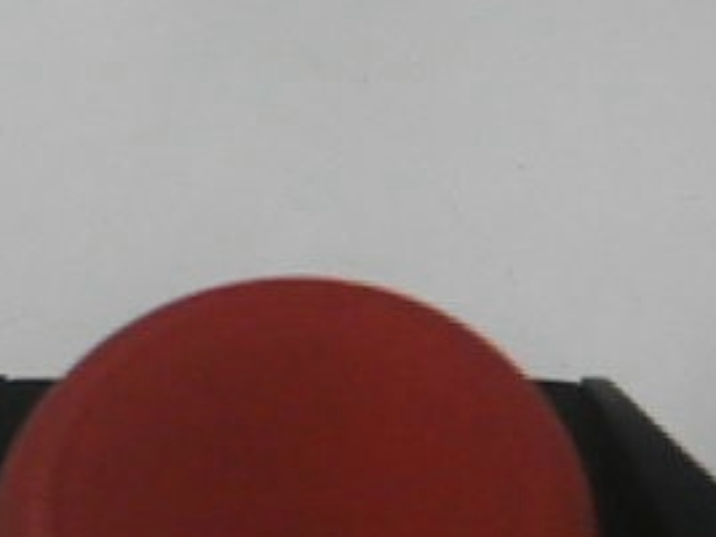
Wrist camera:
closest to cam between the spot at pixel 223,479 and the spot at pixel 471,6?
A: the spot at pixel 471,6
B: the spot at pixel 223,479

B

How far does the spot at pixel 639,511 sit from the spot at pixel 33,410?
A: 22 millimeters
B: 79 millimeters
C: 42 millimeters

C

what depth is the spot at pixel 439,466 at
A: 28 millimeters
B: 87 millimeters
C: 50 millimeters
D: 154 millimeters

B

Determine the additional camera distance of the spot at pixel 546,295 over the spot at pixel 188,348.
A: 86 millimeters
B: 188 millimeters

A

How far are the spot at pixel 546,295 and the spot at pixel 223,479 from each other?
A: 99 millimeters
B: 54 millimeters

A

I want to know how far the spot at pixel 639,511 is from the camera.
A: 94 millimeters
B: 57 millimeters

A

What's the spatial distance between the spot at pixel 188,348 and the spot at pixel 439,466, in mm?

19 millimeters

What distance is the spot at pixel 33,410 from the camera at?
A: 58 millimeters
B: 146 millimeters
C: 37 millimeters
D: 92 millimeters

D

